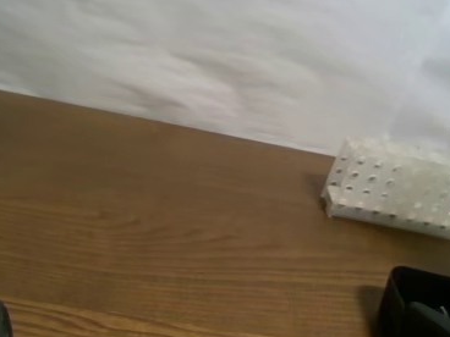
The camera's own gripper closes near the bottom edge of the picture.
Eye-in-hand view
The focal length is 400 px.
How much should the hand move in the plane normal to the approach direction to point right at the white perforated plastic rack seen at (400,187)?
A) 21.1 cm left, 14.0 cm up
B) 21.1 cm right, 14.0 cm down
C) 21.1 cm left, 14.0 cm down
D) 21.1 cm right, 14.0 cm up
B)
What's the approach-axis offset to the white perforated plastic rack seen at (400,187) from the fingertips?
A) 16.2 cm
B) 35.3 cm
B)
